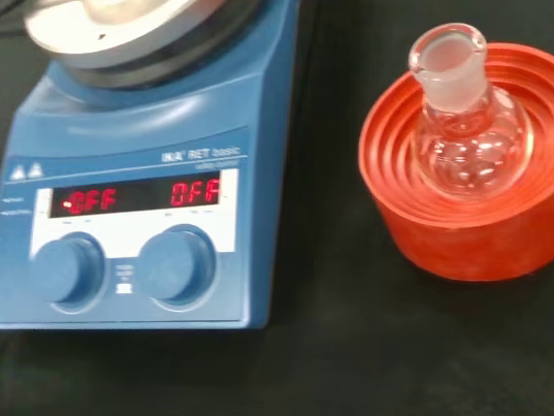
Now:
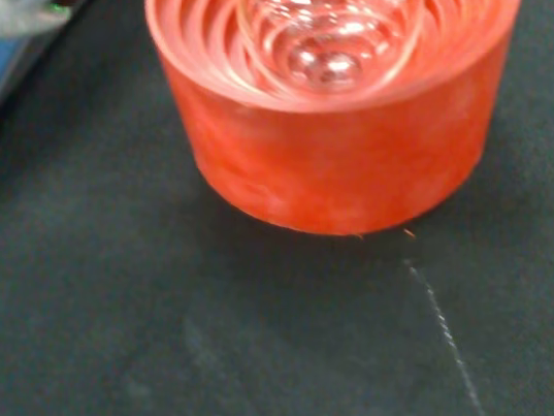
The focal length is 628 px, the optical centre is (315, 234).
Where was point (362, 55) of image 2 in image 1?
[497, 163]
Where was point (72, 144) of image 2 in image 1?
[321, 264]
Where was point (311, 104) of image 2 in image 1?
[491, 217]
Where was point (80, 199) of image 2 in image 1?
[343, 299]
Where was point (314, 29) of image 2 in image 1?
[465, 160]
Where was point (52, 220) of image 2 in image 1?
[332, 317]
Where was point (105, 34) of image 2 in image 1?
[305, 183]
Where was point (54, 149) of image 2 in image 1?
[311, 271]
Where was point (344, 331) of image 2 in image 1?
[545, 337]
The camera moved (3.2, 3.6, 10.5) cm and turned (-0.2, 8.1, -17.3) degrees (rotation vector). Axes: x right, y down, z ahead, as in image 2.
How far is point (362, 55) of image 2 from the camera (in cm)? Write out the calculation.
In image 1: (497, 163)
Lens distortion: small
Corrected for the turn = (497, 163) rotated by (0.2, -8.1, 17.3) degrees = (418, 206)
Shift in y = 206 - 55 = 151 px
Pixels from centre = 206 - 234 = -28 px
Depth = (focal length * move down - pixels from centre * move ahead) / shift = (628 * 3.6 - (-28) * 10.5) / 151 = (2260.8 - (-294)) / 151 = 2554.8 / 151 = 16.9 cm
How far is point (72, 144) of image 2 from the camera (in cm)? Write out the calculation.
In image 1: (321, 264)
Lens distortion: small
Corrected for the turn = (321, 264) rotated by (0.2, -8.1, 17.3) degrees = (224, 249)
Shift in x = 224 - 72 = 152 px
Pixels from centre = 224 - 315 = -91 px
Depth = (focal length * move right - pixels from centre * move ahead) / shift = (628 * 3.2 - (-91) * 10.5) / 152 = (2009.6 - (-955.5)) / 152 = 2965.1 / 152 = 19.5 cm
